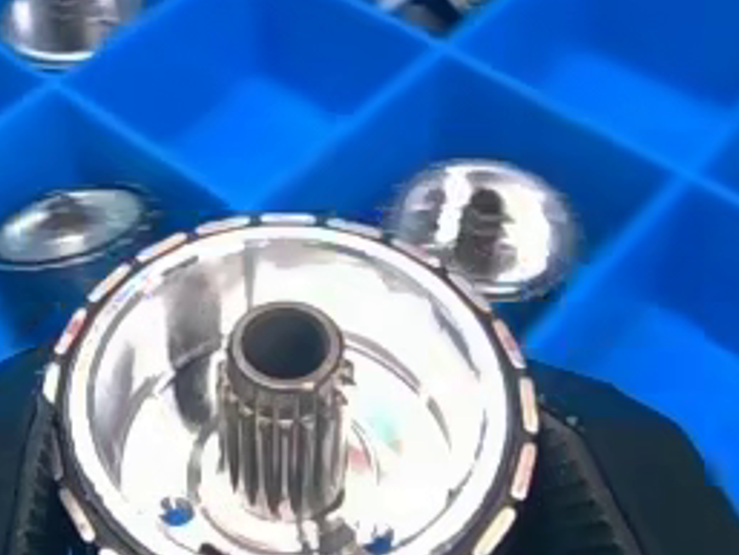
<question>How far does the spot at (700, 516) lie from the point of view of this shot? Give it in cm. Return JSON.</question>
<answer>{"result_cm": 7.6}</answer>
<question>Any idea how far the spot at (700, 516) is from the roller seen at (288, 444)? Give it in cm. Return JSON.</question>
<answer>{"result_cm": 2.7}</answer>
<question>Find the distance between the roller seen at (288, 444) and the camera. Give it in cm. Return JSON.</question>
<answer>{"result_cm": 8.2}</answer>
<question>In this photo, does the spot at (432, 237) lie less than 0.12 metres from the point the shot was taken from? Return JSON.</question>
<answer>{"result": false}</answer>
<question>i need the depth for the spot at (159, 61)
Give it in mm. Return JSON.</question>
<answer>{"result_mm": 218}</answer>
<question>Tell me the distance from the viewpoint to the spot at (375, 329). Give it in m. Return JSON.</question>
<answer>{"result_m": 0.093}</answer>
